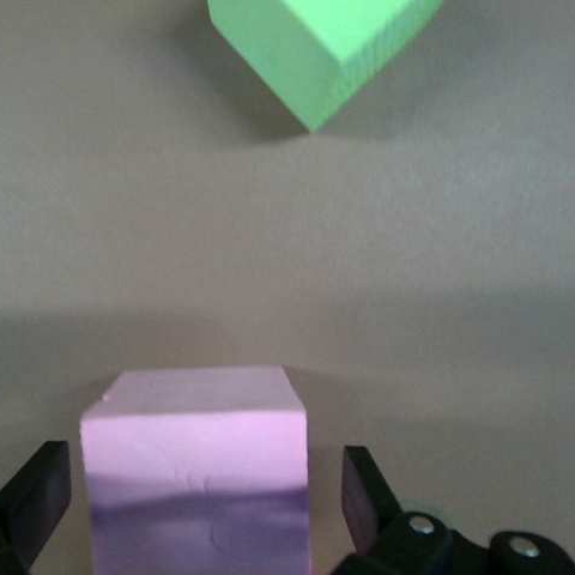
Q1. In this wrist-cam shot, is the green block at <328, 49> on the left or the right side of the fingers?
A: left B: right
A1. B

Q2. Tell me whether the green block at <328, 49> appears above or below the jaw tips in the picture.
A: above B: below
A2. A

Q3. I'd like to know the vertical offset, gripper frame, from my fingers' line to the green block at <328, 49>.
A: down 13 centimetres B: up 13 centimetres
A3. B

